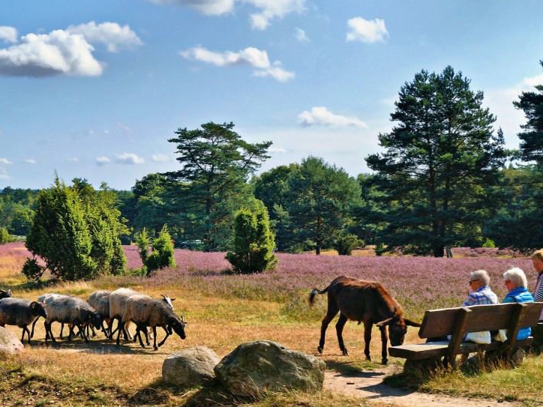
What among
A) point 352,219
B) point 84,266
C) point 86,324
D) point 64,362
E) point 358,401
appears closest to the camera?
point 358,401

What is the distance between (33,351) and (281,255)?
1103 inches

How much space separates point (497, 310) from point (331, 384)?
10.2 feet

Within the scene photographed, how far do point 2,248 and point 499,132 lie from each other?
4512 centimetres

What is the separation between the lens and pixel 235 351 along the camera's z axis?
31.2ft

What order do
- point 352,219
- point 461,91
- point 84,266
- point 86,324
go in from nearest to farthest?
point 86,324 < point 84,266 < point 461,91 < point 352,219

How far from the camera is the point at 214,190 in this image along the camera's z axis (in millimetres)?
60985

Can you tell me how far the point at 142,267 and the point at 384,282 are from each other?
18.0 meters

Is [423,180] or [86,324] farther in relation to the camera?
[423,180]

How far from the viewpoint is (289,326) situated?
59.0 ft

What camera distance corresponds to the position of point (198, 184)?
61.7 m

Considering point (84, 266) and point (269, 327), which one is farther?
point (84, 266)

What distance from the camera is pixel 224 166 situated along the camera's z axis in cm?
6046

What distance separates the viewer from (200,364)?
9.83 m

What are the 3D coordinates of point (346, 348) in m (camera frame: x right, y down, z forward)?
(1.72, 3.41, 13.19)

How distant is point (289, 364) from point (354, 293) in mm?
3566

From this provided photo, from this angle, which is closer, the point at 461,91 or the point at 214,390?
the point at 214,390

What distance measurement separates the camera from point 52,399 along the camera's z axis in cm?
964

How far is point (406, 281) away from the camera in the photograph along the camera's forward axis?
77.5 ft

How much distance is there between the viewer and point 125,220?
36239 mm

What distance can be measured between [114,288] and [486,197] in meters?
32.0

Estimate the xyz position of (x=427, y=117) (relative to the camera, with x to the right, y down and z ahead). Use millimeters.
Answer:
(12482, -6944, 46083)

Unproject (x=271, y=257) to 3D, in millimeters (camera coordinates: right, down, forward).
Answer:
(-22, 2966, 30460)
